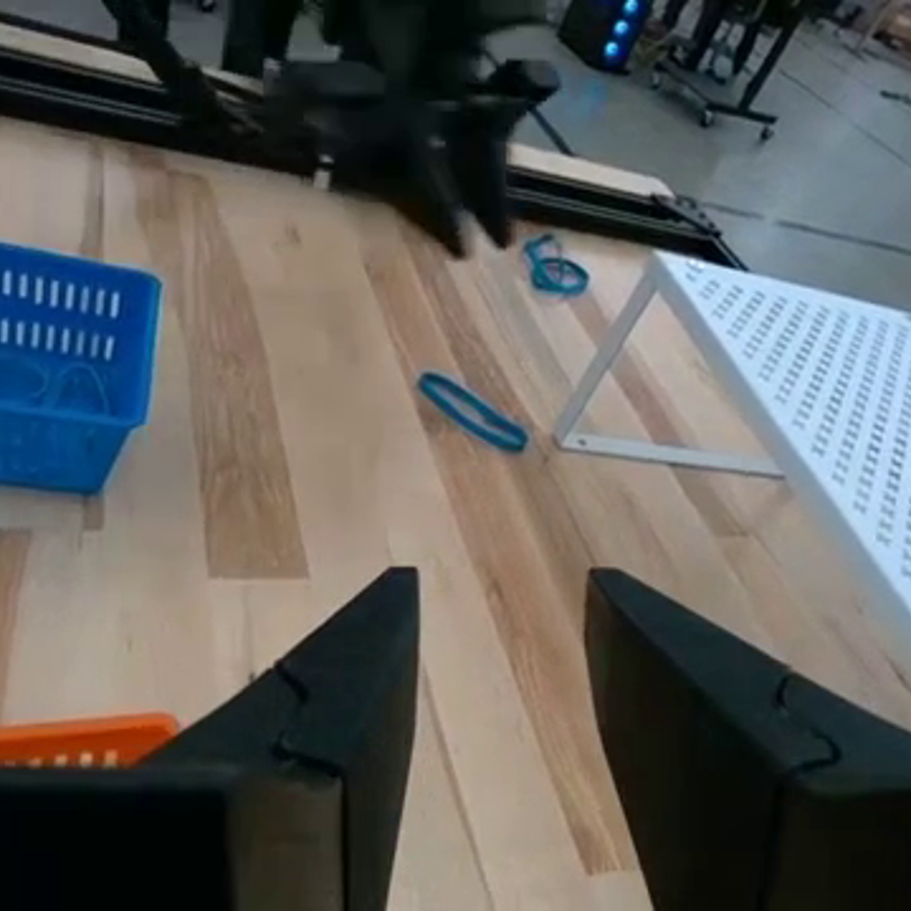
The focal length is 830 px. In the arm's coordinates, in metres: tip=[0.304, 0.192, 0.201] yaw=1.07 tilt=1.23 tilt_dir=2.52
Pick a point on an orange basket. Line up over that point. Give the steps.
Orange basket: pixel (112, 742)
Where the gripper would land: below the picture
Error right in the picture ≈ -0.058 m
Error up in the picture ≈ 0.060 m
Picture right, in the arm's axes = (cos(yaw), sin(yaw)) = (cos(1.07), sin(1.07)) = (0.480, 0.877)
Picture up, in the arm's axes = (-sin(yaw), cos(yaw)) = (-0.877, 0.480)
Move = error right · picture right + error up · picture up = -0.058 · (0.480, 0.877) + 0.060 · (-0.877, 0.480) = (-0.080, -0.022) m
New position = tip + move = (0.304, 0.192) + (-0.080, -0.022) = (0.224, 0.170) m
Distance to move = √((-0.080)² + (-0.022)²) = 0.083 m
Lined up before the move (within 0.02 m)? 0.083 ≥ 0.02, so no
